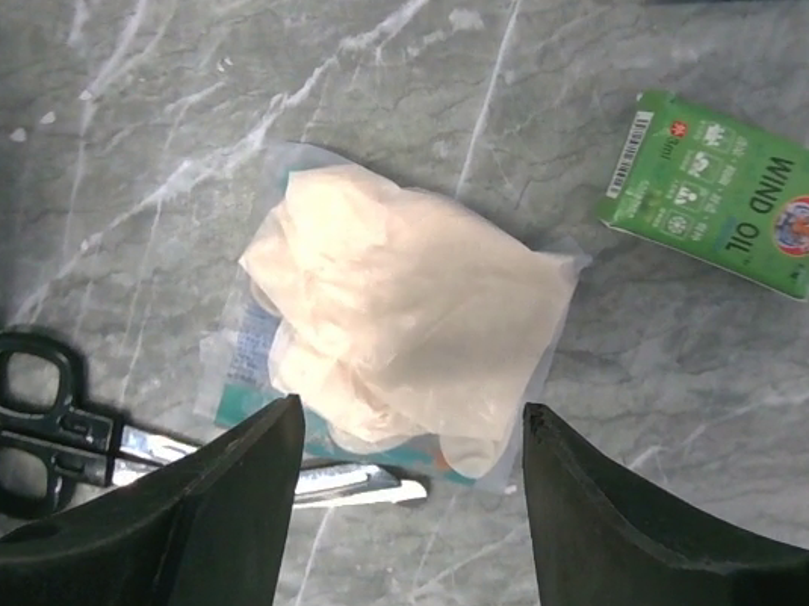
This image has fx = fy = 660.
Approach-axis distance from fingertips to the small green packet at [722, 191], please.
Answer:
49 millimeters.
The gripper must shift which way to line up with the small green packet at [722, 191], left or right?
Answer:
Right.
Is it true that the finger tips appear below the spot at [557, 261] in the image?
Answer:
Yes.
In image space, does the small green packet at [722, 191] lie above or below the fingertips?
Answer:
Above.
